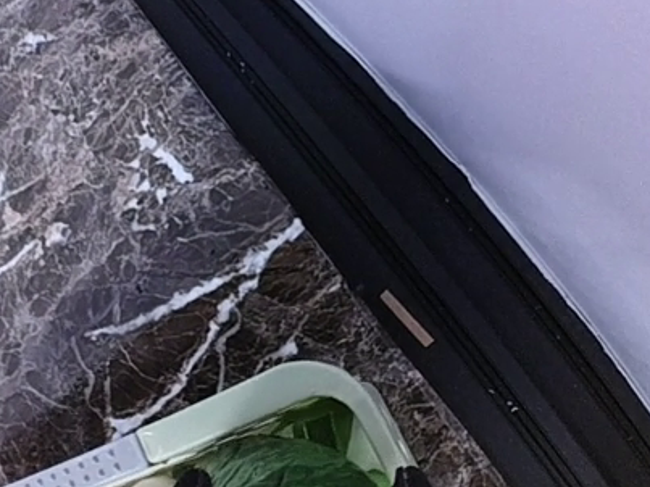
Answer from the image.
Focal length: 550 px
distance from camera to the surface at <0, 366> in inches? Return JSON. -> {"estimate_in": 10.0}
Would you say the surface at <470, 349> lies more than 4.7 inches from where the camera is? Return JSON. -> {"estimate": true}
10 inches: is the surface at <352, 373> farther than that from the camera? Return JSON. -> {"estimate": false}
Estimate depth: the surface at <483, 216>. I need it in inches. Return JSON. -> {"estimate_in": 9.7}
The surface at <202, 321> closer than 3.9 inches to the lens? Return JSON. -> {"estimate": false}
